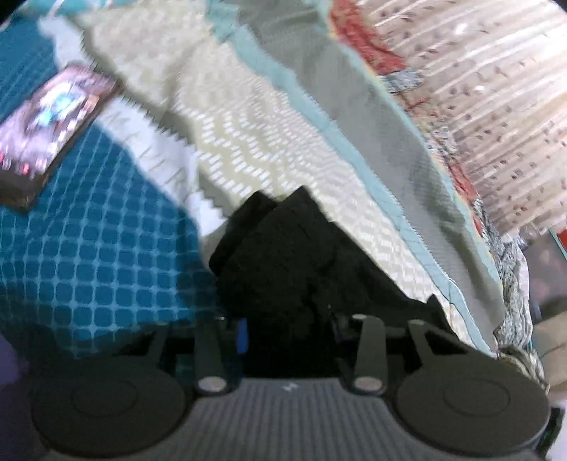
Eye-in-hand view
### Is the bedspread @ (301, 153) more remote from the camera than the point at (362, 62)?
Nope

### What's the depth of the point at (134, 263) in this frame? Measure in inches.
Roughly 6.0 inches

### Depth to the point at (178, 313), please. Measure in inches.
Roughly 6.2 inches

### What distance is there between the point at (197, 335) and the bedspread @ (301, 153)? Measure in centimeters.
Roughly 33.7 centimeters

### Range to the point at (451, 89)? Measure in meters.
Roughly 1.009 meters

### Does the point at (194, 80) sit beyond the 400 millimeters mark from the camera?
Nope

